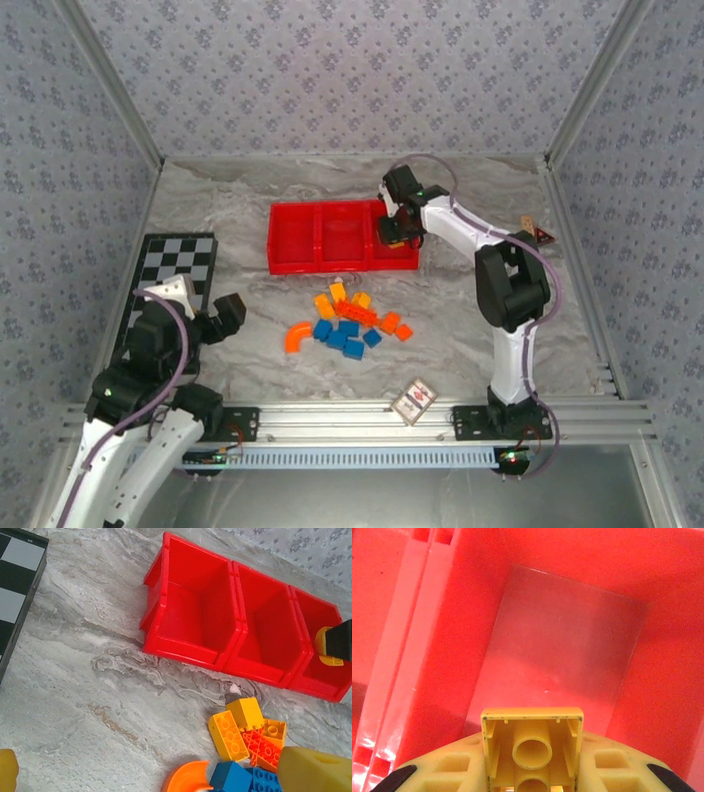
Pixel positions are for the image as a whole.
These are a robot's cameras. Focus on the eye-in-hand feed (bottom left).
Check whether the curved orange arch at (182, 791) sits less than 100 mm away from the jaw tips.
No
